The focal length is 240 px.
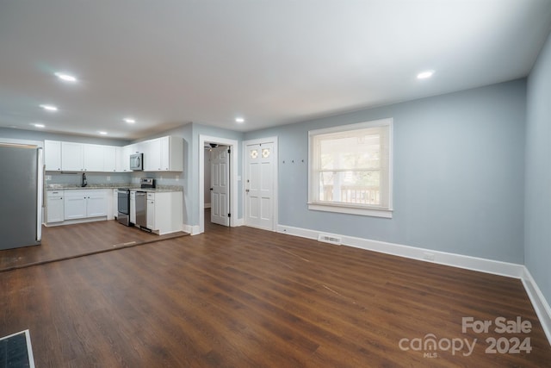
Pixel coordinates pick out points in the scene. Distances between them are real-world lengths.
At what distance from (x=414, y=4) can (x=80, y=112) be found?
17.9ft

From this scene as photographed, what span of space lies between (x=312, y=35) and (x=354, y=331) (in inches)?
101

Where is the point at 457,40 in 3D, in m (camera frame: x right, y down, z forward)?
(1.67, -1.31, 2.18)

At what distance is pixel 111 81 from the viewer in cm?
307

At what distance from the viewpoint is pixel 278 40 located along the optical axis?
7.16 ft

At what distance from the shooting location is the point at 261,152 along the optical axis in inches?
237

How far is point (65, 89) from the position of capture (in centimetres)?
331

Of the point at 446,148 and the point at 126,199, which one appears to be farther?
the point at 126,199

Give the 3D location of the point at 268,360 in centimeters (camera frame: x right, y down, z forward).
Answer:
(-5, 123, 165)

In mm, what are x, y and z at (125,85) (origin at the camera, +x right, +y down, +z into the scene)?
(-2037, -1331, 3221)

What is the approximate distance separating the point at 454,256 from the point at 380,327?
2.18m

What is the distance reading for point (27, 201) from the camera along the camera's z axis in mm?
4332

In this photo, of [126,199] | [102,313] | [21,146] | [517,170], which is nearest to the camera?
[102,313]

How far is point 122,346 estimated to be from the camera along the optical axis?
1.79 metres

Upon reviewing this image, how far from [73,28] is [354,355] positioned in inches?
134

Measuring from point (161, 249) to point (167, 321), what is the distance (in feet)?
7.88

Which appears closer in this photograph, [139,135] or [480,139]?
[480,139]

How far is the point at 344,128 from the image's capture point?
4508 mm

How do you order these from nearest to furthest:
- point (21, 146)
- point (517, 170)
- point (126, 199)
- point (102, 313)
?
point (102, 313), point (517, 170), point (21, 146), point (126, 199)

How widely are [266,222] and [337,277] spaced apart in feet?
9.93

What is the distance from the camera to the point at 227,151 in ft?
20.8

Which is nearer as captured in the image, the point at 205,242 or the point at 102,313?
the point at 102,313

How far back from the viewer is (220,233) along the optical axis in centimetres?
542
